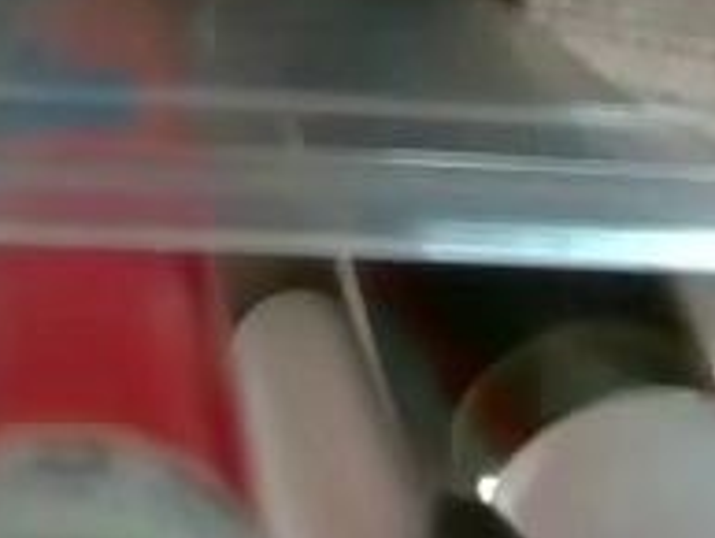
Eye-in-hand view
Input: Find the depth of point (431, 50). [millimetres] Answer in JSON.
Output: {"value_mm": 191}
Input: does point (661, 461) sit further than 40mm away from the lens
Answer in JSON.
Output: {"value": true}
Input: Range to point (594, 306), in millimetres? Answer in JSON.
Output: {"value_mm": 115}
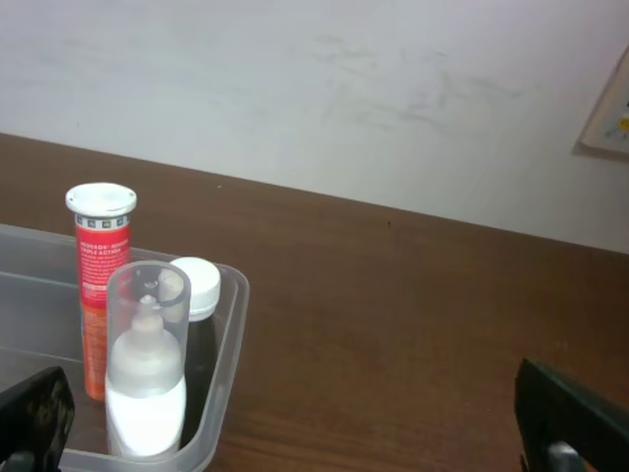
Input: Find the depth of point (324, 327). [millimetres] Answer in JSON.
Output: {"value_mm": 377}
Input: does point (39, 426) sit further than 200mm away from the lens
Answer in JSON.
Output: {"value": false}
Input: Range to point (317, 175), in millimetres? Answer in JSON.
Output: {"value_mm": 622}
